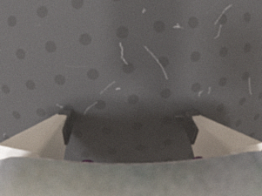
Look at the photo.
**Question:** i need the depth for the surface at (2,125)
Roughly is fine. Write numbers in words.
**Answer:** four inches

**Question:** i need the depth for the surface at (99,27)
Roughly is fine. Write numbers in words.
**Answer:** three inches

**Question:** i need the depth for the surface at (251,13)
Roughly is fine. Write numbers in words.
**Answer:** three inches

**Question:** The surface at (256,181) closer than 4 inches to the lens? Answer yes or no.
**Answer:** yes

